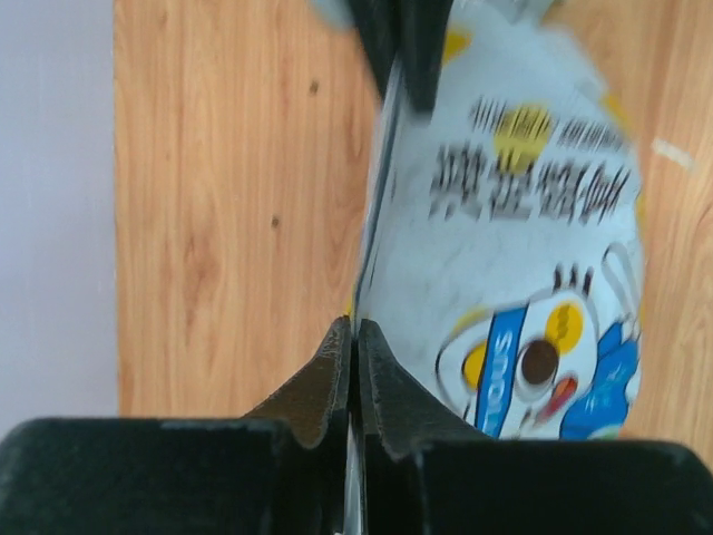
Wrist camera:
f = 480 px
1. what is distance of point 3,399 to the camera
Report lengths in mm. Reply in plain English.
522 mm.
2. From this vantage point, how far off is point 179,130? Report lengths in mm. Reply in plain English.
About 543 mm.
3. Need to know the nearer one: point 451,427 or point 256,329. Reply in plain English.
Point 451,427 is in front.
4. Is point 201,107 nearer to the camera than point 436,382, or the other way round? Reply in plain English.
That's point 436,382.
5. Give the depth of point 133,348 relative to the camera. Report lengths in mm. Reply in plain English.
621 mm or so.
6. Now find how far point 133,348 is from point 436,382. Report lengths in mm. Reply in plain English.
Looks like 546 mm.
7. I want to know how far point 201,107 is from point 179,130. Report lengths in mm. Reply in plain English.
roughly 41 mm
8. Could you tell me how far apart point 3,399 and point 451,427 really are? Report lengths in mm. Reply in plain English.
That's roughly 612 mm.
